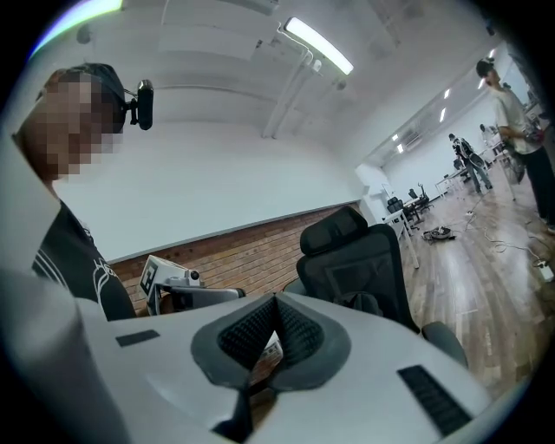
**What's the straight distance from the surface at (x=271, y=128) over to the surface at (x=370, y=265)?**
around 2.04 meters

**How far would I have to move to get from the surface at (x=196, y=253) to the surface at (x=323, y=193) in a straight line?**
around 1.69 meters

**How far back from the lens is the surface at (x=217, y=140)?**
around 1.32 meters

**The surface at (x=226, y=284): less than 0.7 meters from camera?**
no

**camera to the surface at (x=196, y=253) distance pls**
around 0.93 meters

**Depth to the surface at (x=370, y=265), please.**
around 0.50 meters

**What's the z-distance of the surface at (x=303, y=183) from the camera?**
around 1.66 meters

